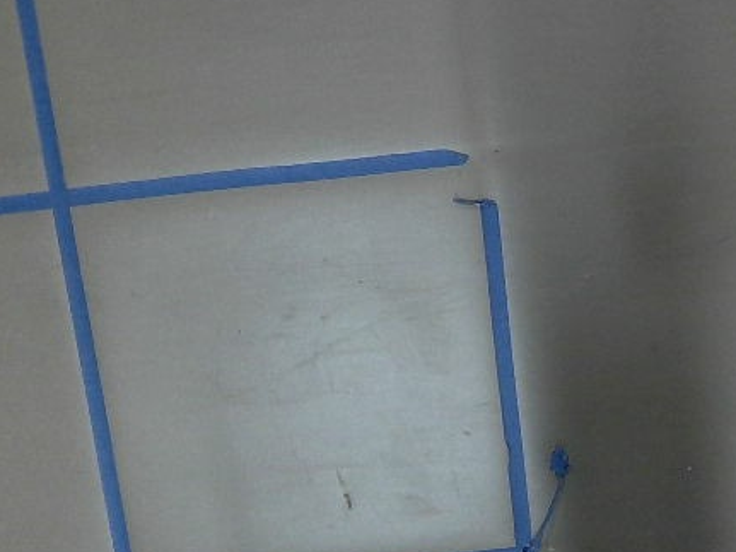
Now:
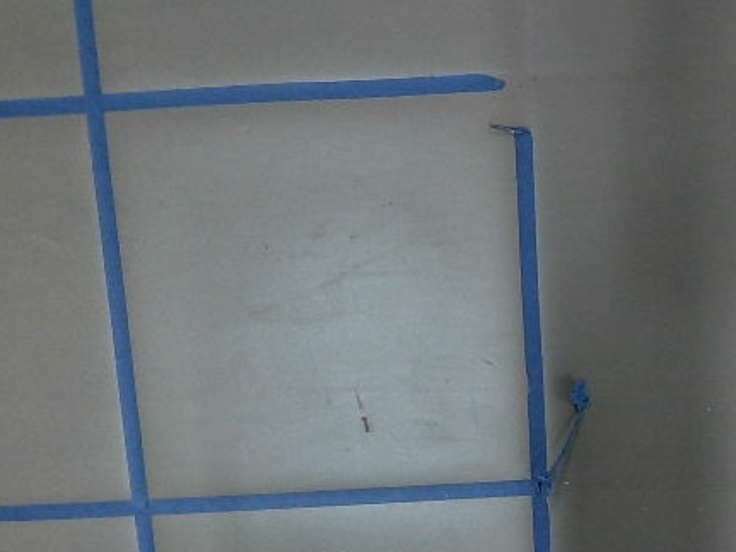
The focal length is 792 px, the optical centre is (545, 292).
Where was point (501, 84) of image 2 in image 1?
[464, 158]
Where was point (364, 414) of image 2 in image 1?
[346, 491]
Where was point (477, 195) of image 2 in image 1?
[446, 269]
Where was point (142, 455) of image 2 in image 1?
[128, 542]
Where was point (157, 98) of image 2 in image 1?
[122, 190]
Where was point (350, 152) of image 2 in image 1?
[317, 234]
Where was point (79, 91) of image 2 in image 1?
[44, 187]
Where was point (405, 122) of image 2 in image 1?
[370, 200]
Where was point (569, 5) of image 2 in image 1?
[528, 77]
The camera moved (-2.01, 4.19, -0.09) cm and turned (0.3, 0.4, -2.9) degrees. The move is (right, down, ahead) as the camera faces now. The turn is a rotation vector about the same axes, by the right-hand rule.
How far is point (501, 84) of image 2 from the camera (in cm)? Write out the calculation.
In image 1: (464, 158)
Lens distortion: small
Without the rotation = (464, 158) rotated by (-0.3, -0.4, 2.9) degrees = (465, 158)
Parallax in y = 158 - 84 = 74 px
Pixels from centre = 158 - 292 = -134 px
Depth = (focal length × move down - pixels from centre × move ahead) / parallax = (792 × 4.19 - (-134) × (-0.09)) / 74 = (3318.48 - 12.06) / 74 = 3306.42 / 74 = 44.7 cm
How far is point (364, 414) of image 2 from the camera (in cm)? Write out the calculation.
In image 1: (346, 491)
Lens distortion: small
Without the rotation = (346, 491) rotated by (-0.3, -0.4, 2.9) degrees = (330, 485)
Parallax in y = 485 - 414 = 71 px
Pixels from centre = 485 - 292 = 193 px
Depth = (focal length × move down - pixels from centre × move ahead) / parallax = (792 × 4.19 - 193 × (-0.09)) / 71 = (3318.48 - (-17.37)) / 71 = 3335.85 / 71 = 47.0 cm
